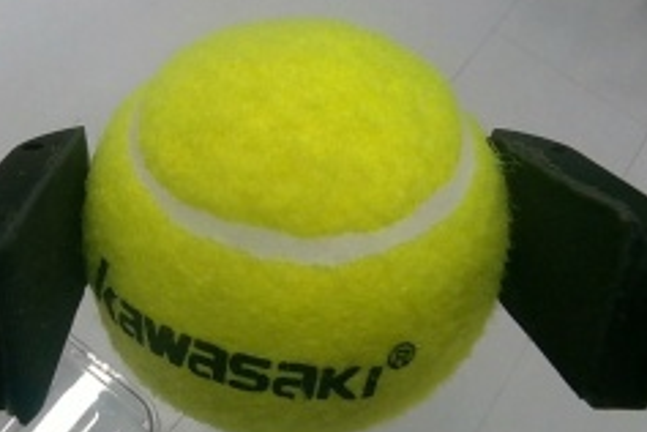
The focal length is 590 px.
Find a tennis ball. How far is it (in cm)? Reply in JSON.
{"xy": [293, 211], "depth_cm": 8.1}
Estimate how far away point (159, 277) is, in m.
0.085
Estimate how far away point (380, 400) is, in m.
0.088
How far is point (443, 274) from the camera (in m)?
0.083
